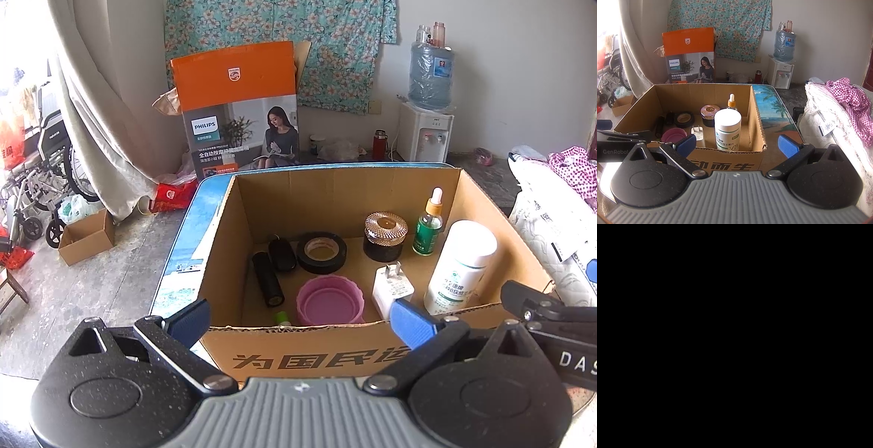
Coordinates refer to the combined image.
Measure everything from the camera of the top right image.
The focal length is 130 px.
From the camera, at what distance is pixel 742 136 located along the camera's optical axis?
13.98 inches

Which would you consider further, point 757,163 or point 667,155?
point 757,163

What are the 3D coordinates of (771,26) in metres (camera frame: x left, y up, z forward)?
(-0.467, 1.048, 1.450)

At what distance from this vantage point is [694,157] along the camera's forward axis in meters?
0.197

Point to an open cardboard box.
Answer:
(756, 117)

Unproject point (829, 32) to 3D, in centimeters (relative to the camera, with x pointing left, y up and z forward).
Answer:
(-143.7, 113.3, 136.3)

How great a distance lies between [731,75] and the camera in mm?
1773

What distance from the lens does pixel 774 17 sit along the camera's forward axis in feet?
4.472

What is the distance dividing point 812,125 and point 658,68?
1648mm

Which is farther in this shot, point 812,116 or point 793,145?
point 812,116

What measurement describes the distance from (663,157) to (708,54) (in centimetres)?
108.4

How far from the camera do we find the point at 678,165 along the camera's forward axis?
0.198ft

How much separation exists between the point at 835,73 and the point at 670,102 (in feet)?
7.997

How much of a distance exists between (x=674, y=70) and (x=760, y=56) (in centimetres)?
115.8

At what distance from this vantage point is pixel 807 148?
78 mm

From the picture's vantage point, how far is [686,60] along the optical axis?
103.5cm

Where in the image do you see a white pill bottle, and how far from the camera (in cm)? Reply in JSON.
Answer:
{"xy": [727, 129], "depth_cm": 23.7}

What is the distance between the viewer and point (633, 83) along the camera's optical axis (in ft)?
3.699

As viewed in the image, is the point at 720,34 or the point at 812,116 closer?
the point at 812,116
